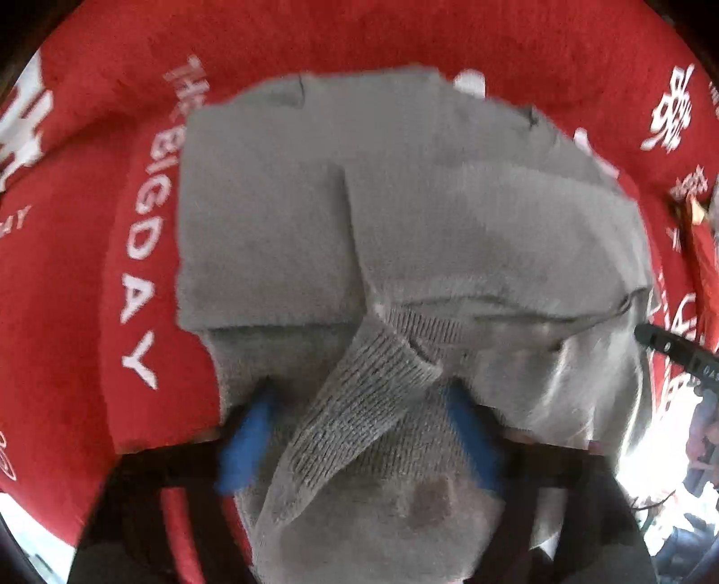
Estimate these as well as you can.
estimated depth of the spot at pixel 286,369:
5.1 inches
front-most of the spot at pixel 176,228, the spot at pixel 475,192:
The spot at pixel 176,228
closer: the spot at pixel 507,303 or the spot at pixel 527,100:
The spot at pixel 507,303
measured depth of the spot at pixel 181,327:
5.1 inches
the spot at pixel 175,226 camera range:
5.5 inches
